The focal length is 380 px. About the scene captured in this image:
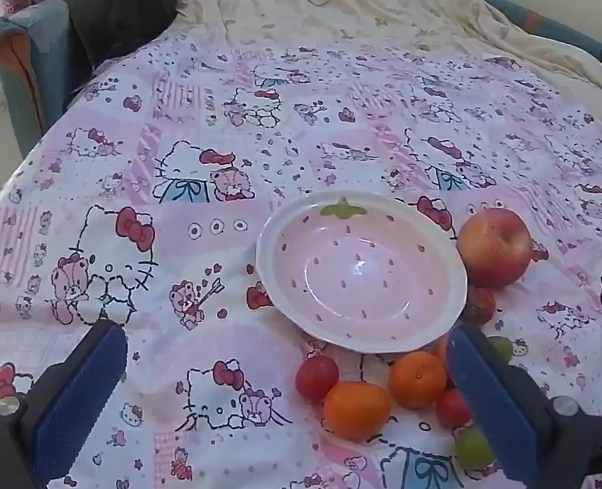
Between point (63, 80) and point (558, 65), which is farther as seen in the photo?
point (558, 65)

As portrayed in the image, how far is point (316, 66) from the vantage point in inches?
27.82

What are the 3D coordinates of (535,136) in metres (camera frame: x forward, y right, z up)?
(0.583, 0.439, 0.193)

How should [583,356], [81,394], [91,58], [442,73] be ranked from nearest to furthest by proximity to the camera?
1. [81,394]
2. [583,356]
3. [91,58]
4. [442,73]

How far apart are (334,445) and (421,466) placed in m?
0.06

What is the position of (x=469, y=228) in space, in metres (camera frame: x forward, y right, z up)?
(0.346, 0.167, 0.013)

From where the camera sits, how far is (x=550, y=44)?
0.82 metres

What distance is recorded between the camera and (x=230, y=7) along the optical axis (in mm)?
1110

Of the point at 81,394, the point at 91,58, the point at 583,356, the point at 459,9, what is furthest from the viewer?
the point at 459,9

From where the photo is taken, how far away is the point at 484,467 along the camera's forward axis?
21.0 centimetres

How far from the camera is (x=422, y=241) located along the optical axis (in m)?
0.38

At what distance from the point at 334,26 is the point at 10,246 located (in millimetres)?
1061

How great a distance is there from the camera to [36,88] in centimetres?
39.6

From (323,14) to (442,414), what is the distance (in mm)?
1224

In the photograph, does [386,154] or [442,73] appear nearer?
[386,154]

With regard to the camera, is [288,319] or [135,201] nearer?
[288,319]

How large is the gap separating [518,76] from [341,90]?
0.60m

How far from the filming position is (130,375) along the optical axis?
0.768 feet

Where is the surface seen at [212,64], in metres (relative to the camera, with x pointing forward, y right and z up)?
(0.688, -0.178, 0.364)

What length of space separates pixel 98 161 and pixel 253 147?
0.20 metres

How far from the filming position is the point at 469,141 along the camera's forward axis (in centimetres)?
53.4

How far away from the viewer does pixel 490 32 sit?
1.04 meters

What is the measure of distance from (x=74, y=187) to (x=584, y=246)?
0.60 metres
